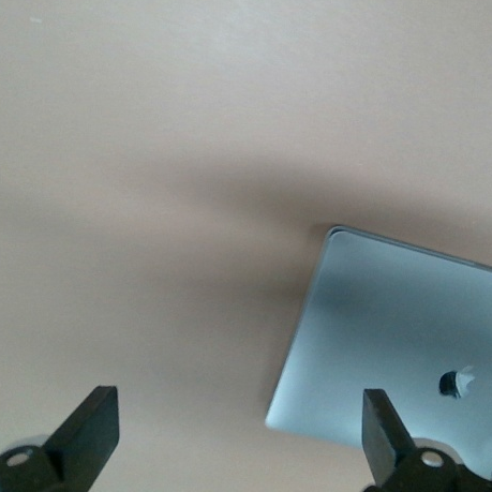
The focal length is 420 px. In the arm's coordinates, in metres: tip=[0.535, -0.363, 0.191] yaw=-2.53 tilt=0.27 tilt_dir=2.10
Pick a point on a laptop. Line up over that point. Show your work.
Laptop: pixel (447, 353)
Spot straight below the gripper: (260, 232)
Offset right in the picture ≈ 0.165 m
Offset up in the picture ≈ -0.113 m
Picture right, in the arm's axes = (cos(yaw), sin(yaw)) = (cos(-2.53), sin(-2.53)) = (-0.819, -0.574)
Picture up, in the arm's axes = (-sin(yaw), cos(yaw)) = (0.574, -0.819)
Move = offset right · picture right + offset up · picture up = 0.165 · (-0.819, -0.574) + (-0.113) · (0.574, -0.819) = (-0.200, -0.002) m
Target = tip + move = (0.535, -0.363) + (-0.200, -0.002) = (0.335, -0.365) m
Length of the move = √((-0.200)² + (-0.002)²) = 0.200 m
Lined up before moving (within 0.02 m)? 0.200 ≥ 0.02, so no
